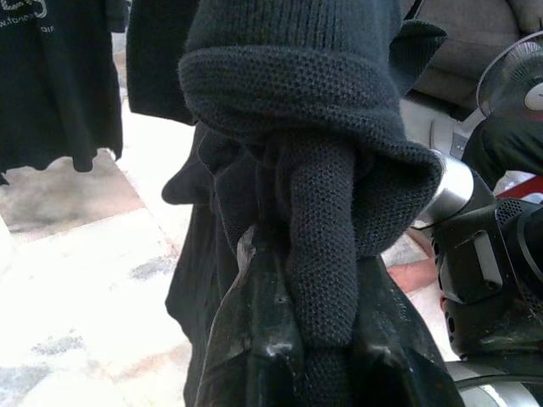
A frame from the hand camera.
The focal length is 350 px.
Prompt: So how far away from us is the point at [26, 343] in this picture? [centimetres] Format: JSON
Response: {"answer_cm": 77.5}

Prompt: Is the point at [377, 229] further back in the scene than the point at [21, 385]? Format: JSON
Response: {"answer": false}

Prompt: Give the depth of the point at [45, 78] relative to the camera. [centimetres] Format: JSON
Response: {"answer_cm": 66.2}

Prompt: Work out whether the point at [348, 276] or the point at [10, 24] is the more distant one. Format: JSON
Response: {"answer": "point at [10, 24]"}

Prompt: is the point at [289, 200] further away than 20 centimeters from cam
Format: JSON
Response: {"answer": false}

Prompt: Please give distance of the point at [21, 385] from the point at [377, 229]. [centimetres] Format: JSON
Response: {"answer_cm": 95.4}

